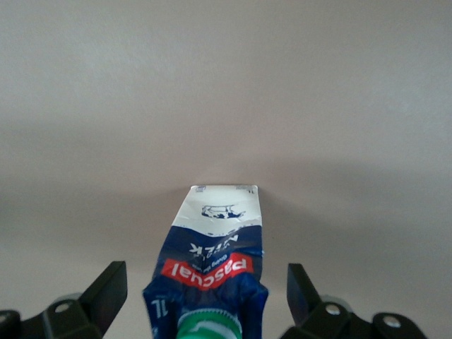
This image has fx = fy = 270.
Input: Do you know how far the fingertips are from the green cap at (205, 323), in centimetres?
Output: Something like 5cm.
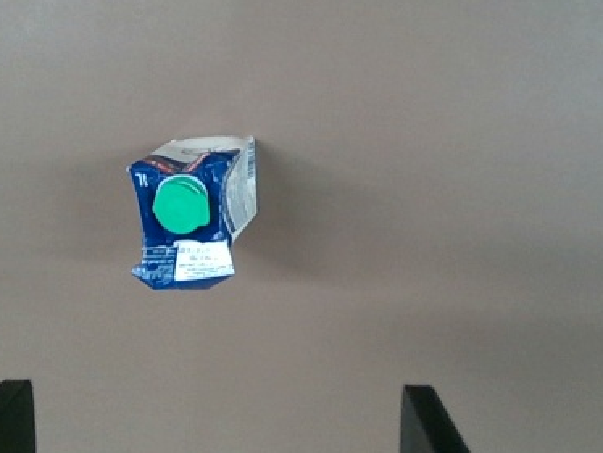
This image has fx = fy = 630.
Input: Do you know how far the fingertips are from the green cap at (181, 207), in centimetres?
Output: Something like 21cm.
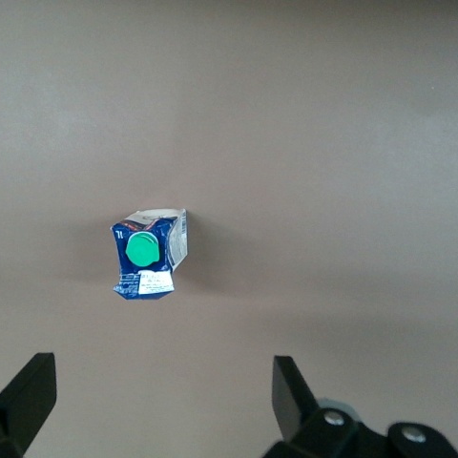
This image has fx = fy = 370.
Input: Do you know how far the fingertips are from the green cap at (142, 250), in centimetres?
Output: Something like 21cm.
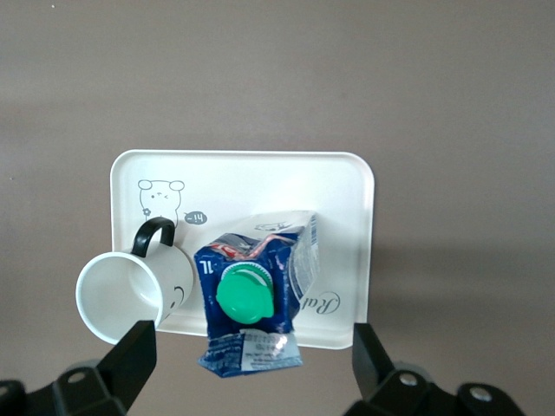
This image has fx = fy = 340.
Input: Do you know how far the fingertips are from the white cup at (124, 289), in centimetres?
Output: Something like 28cm.
